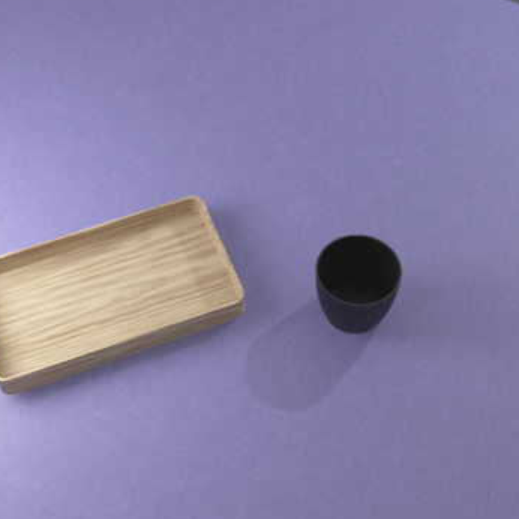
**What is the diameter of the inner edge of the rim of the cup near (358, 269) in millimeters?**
About 83 millimetres.

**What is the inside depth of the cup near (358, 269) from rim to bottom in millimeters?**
About 72 millimetres.

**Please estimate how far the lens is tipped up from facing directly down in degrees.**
About 34°.

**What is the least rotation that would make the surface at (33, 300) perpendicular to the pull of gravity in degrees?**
About 0°.

